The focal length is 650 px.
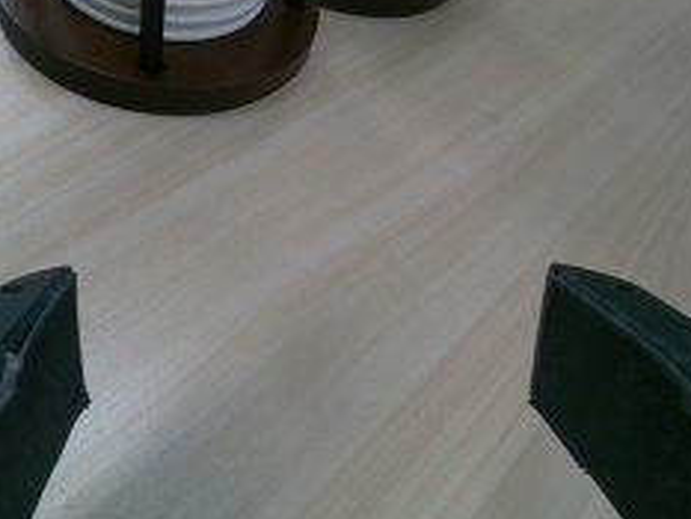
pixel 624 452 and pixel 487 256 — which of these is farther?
pixel 487 256

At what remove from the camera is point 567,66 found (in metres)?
0.28

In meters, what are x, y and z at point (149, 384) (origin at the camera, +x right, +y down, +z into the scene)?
(-0.044, 0.028, 0.139)

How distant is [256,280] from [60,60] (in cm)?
8.6

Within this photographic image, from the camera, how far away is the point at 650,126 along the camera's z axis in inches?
10.50

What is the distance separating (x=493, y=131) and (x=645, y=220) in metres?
0.06

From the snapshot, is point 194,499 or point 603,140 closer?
point 194,499

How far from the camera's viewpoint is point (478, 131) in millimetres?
230

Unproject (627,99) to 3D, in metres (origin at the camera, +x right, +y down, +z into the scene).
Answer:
(0.109, -0.063, 0.273)

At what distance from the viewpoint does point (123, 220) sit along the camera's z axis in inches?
6.36

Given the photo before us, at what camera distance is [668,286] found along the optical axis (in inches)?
8.43

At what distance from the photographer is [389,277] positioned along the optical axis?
0.18 metres

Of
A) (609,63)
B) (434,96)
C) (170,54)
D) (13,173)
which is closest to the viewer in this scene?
(13,173)

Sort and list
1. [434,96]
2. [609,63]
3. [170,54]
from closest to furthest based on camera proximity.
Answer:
[170,54] < [434,96] < [609,63]

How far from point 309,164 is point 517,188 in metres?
0.07

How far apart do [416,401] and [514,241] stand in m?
0.07

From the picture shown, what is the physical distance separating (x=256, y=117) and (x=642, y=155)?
14.4 cm

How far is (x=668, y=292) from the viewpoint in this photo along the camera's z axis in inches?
8.36

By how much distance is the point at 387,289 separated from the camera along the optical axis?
177mm

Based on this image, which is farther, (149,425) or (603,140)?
(603,140)

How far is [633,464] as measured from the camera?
7.2 cm

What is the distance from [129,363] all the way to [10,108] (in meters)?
0.09

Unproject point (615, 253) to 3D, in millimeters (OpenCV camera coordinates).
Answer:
(83, -2, 215)
